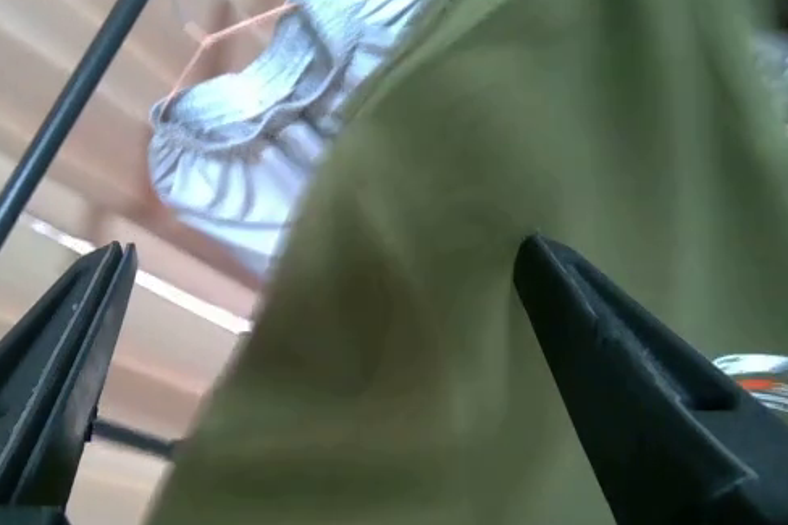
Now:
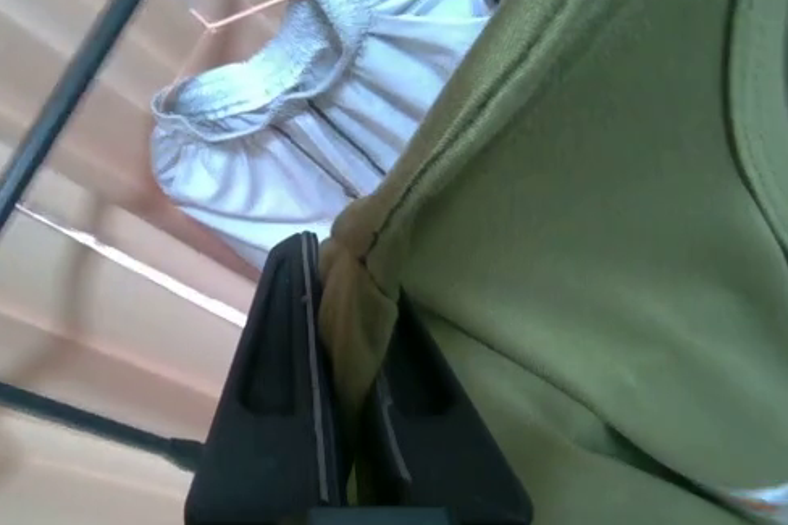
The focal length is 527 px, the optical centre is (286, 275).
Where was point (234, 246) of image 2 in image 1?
[232, 252]
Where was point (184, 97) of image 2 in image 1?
[181, 107]
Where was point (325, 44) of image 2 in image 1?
[317, 55]
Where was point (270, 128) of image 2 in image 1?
[264, 137]
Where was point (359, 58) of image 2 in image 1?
[349, 69]
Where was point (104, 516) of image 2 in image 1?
[106, 520]
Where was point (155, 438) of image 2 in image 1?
[155, 440]
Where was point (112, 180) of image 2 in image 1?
[109, 188]
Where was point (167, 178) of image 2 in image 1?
[164, 186]
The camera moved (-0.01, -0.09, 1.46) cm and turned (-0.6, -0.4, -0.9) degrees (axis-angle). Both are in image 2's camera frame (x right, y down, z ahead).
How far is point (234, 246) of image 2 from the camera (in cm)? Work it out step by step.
In image 1: (232, 252)
Lens distortion: small
Corrected for the turn = (232, 252) rotated by (0.6, 0.4, 0.9) degrees = (236, 246)
Parallax in x = 236 − 234 = 2 px, too small to triangulate
Depth by eye ≈ 73.4 cm
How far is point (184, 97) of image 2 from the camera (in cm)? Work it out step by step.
In image 1: (181, 107)
Lens distortion: small
Corrected for the turn = (181, 107) rotated by (0.6, 0.4, 0.9) degrees = (187, 100)
Parallax in x = 187 − 184 = 3 px, too small to triangulate
Depth by eye ≈ 56.9 cm
